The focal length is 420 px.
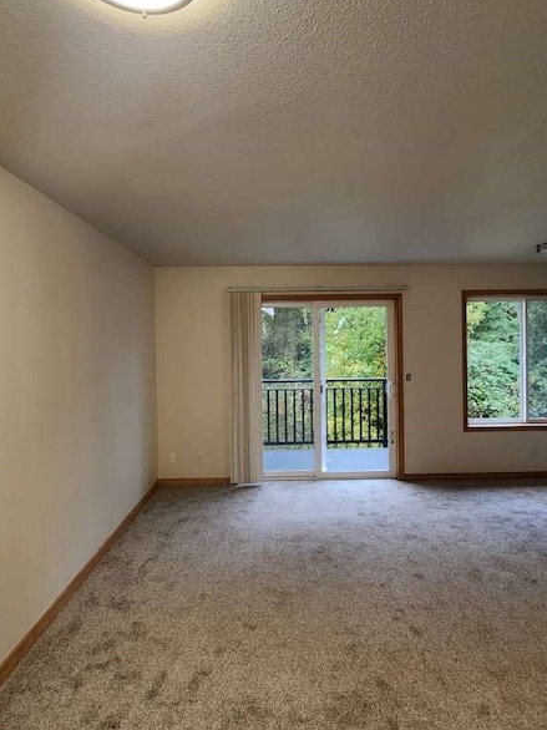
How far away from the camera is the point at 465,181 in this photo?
2.02 meters

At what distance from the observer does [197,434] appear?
4433 mm

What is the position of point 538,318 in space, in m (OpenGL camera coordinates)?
(2.88, 0.51, -4.43)

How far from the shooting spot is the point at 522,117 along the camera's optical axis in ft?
4.70

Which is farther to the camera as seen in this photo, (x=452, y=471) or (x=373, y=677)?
(x=452, y=471)

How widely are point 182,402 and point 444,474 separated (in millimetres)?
2864

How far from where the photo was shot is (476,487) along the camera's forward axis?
13.6ft

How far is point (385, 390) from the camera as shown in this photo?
454 cm

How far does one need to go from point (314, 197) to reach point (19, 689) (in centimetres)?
264

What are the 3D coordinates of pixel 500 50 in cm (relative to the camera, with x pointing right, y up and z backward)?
(61, 84, -108)

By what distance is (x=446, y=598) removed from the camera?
2.35 m

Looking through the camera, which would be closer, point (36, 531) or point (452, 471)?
point (36, 531)

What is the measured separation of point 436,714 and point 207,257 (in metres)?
3.48

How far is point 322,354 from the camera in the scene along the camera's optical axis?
14.7 ft

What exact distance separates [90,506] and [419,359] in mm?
3325

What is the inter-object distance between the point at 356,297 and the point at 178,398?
7.07ft

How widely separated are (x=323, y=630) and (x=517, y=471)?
10.7 feet

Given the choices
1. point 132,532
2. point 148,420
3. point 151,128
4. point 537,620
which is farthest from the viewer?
point 148,420

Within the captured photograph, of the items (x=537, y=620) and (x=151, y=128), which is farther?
(x=537, y=620)

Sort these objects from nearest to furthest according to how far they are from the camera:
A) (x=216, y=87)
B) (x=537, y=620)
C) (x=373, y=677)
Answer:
(x=216, y=87)
(x=373, y=677)
(x=537, y=620)

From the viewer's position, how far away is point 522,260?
13.5 ft

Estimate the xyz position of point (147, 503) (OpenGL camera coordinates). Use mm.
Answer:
(-1133, -1252, -3877)

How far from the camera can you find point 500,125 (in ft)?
4.85
